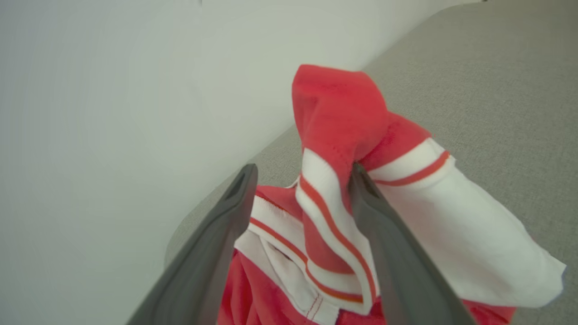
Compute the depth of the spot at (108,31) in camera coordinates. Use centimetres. 24.0 cm
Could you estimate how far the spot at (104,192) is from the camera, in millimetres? 328 mm
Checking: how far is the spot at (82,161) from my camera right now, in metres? 0.290 m
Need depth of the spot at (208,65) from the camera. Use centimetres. 32.5 cm
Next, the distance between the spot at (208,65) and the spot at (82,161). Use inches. 8.4 in
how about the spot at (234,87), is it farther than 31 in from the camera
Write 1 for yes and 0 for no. 0
